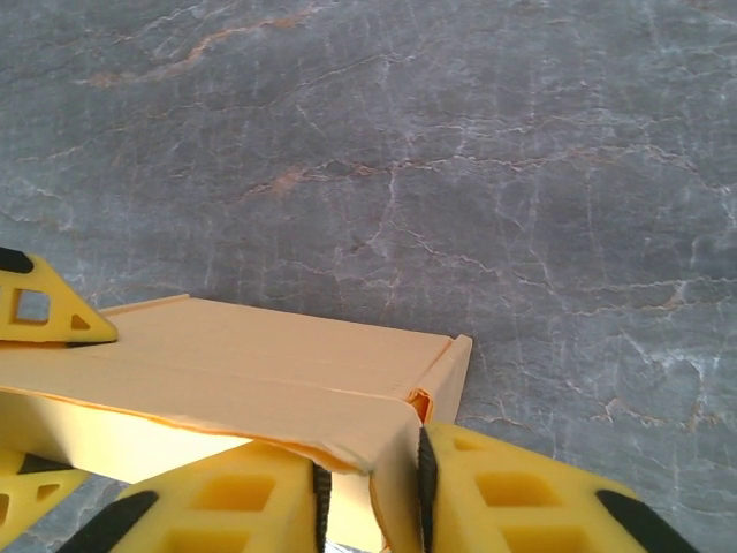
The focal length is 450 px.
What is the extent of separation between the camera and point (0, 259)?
0.423ft

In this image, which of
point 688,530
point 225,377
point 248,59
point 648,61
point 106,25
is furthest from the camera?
point 106,25

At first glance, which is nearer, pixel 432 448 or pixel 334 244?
pixel 432 448

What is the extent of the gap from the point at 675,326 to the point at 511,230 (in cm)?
7.8

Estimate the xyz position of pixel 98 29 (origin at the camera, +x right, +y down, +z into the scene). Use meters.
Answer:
(-0.191, -0.169, 0.310)

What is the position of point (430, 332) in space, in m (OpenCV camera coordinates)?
(0.027, 0.028, 0.215)

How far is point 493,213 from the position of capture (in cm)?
21.5

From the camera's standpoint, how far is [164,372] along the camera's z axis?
12.3cm

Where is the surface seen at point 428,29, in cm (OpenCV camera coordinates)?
(3.0, -13.0, 23.9)

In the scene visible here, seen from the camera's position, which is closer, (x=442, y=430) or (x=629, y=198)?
(x=442, y=430)

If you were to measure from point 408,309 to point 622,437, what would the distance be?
0.106 metres

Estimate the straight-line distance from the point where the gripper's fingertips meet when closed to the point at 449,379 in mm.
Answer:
63

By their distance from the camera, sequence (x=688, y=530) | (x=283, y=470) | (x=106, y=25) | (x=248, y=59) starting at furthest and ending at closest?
(x=106, y=25), (x=248, y=59), (x=688, y=530), (x=283, y=470)

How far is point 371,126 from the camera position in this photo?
24.0cm

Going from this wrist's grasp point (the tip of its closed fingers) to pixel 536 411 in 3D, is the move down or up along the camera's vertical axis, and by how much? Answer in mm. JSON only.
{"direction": "down", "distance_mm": 26}

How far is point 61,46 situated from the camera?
31.7 centimetres

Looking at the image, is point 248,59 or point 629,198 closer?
point 629,198

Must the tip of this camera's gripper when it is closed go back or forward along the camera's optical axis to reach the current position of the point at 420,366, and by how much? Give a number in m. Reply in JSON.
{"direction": "forward", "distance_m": 0.057}

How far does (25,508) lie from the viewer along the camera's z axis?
0.133 meters

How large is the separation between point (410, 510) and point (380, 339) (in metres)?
0.102

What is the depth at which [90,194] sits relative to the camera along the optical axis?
0.949 ft

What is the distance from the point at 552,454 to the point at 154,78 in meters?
0.313

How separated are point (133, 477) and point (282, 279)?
0.132m

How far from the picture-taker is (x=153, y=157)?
27.9 centimetres

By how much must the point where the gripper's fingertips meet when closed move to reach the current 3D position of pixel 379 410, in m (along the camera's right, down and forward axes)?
(0.001, -0.005, 0.006)

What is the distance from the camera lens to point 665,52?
204mm

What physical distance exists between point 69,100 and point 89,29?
5.3 cm
